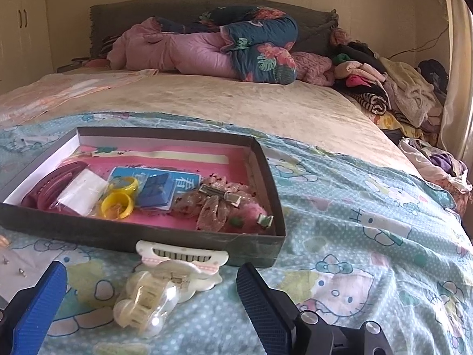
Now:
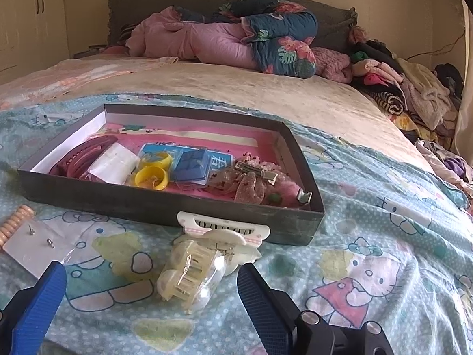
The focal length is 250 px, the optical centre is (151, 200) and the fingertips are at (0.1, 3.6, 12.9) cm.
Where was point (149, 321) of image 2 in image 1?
[108, 345]
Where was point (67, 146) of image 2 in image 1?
[40, 173]
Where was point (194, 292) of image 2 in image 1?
[145, 321]
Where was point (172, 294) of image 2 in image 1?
[126, 322]
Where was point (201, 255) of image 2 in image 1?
[152, 286]
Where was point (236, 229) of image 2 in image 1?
[195, 256]
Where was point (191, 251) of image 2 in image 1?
[143, 283]
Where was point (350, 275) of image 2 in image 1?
[314, 296]
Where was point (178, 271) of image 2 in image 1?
[132, 301]
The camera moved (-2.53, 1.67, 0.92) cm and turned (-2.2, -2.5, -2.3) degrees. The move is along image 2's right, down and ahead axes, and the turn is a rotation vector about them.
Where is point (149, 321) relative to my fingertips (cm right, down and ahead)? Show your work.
Match in image 1: (108, 345)
Lens distortion: too large to triangulate
Estimated depth ≈ 14.9 cm
Right of the camera ≈ -0.1 cm
Down from the camera ≈ 7.8 cm
Offset = (right, down, depth) - fingertips = (-0.1, 7.8, 14.9) - (0.1, 3.6, 12.9) = (-0.2, 4.2, 2.0) cm
Would the fingertips close on that exact spot? no
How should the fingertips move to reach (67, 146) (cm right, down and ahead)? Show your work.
Match in image 1: (40, 173)
Lens distortion: too large to triangulate
Estimated depth ≈ 32.3 cm
Right of the camera ≈ -11.5 cm
Down from the camera ≈ -7.4 cm
Offset = (right, down, depth) - fingertips = (-11.5, -7.4, 32.3) - (0.1, 3.6, 12.9) = (-11.6, -11.0, 19.4) cm
Would the fingertips close on that exact spot? no
